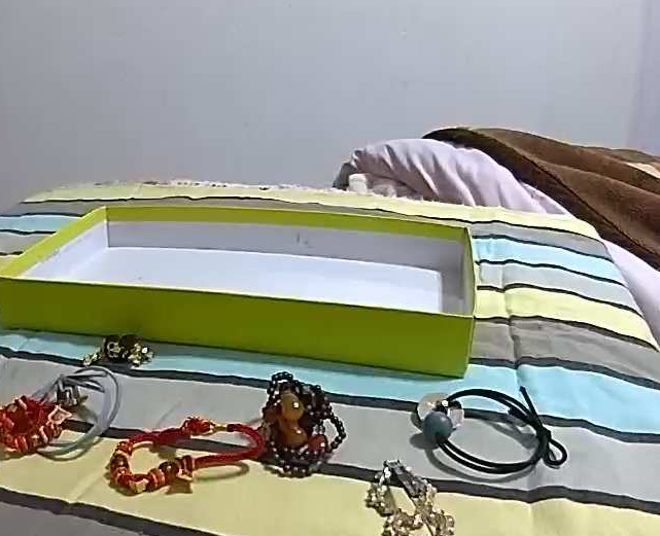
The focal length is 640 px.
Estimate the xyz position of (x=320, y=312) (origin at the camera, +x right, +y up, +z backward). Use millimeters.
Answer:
(-5, -22, -312)

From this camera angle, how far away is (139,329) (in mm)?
335

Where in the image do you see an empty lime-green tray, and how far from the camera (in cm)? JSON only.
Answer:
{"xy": [231, 316], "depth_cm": 32.1}

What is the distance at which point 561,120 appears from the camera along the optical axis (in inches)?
70.09

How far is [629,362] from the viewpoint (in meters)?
0.329

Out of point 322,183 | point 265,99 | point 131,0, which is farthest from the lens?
point 322,183

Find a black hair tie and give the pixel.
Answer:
(488,429)

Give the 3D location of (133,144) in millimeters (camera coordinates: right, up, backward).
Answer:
(-452, 309, -1439)

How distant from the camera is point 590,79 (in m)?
1.763

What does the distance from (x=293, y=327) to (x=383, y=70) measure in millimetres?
1368

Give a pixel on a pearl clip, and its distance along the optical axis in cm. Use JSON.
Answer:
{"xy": [413, 519], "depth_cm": 21.7}

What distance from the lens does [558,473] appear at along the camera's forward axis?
0.791 ft

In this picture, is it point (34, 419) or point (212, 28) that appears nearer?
point (34, 419)

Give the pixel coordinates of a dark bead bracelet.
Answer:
(300, 424)

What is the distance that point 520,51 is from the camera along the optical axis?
165.9cm

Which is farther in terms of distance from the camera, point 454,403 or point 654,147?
point 654,147

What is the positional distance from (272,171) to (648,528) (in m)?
1.427

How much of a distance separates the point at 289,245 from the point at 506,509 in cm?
27.9

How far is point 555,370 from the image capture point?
0.316 m

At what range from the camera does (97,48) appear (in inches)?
52.55

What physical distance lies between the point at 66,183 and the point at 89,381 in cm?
124.9
